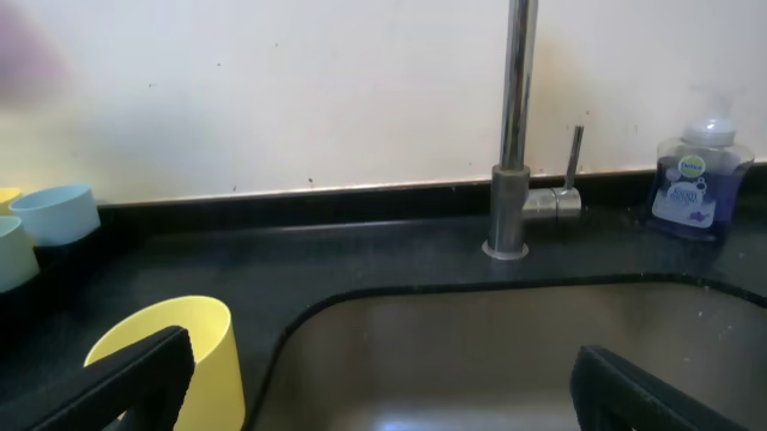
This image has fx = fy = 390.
(1) Quick one: tapping the faucet to move it farther from the soap bottle at (704, 163). right or left side, as seen in the image?
Solution: right
(2) If something is placed just right of the soap bottle at (704, 163) in the picture, is it on the side of the soap bottle at (704, 163) that faces the faucet?
Solution: no
